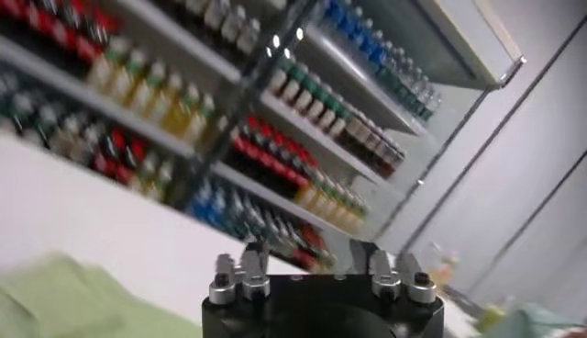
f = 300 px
Give me the depth of the point at (x=508, y=195). A rough figure will do. Answer: 2803 millimetres
I need the actual distance from the shirt at (x=64, y=298) to the point at (x=54, y=43), not the on-screen one. A rough figure will do. Answer: 1061 millimetres
Tell me how far into the scene the point at (x=54, y=43) sits, measured from the camera. A rough figure will do. Answer: 991 millimetres
camera to the shirt at (x=64, y=298) distance pls
A rough figure will do. Answer: 286 millimetres
Check whether the distance from the camera to the point at (x=29, y=46) exceeds 420 millimetres. Answer yes or no. Answer: yes
Find the difference in distance from the camera, the point at (x=325, y=149) versus the point at (x=157, y=287). A rough figure will do. Answer: 1420 millimetres
Kindly provide the distance between the point at (x=551, y=192) and the point at (x=325, y=149). A rough figure will do. Answer: 2630 millimetres
